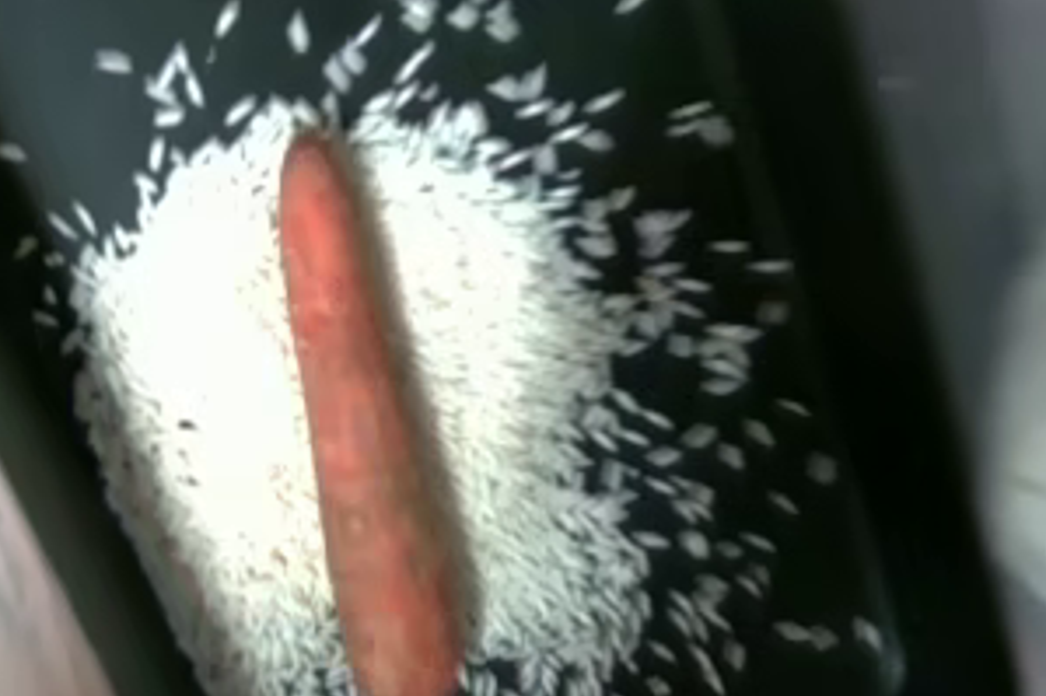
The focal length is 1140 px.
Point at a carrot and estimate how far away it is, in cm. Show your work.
Pixel: (379, 533)
Edges: (311, 435), (407, 415)
Size in the image = √((407 - 311)² + (435 - 415)²) = 98 px
True size ≈ 2.1 cm
Depth = focal length × true size / size in the image = 1140 × 2.1 / 98 = 24.4 cm
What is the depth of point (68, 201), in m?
0.240
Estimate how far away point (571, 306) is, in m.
0.263
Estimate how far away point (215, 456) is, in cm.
25.5
